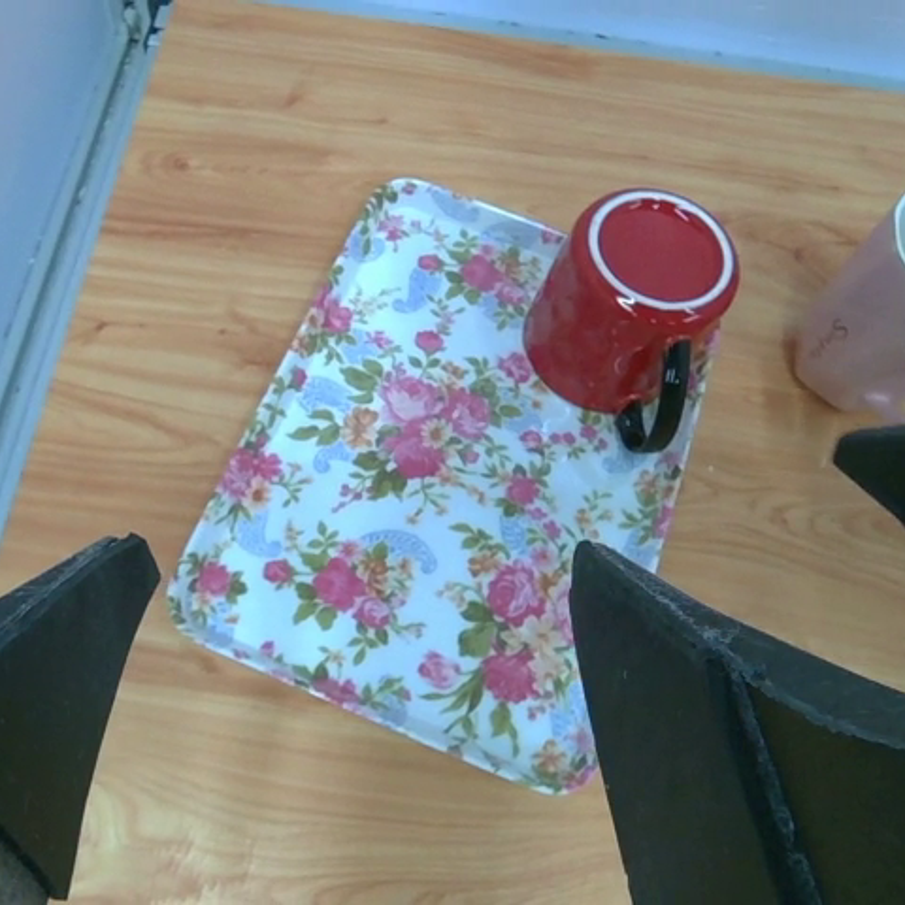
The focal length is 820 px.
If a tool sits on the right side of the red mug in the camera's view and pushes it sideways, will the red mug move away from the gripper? no
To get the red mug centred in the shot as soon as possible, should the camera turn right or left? right
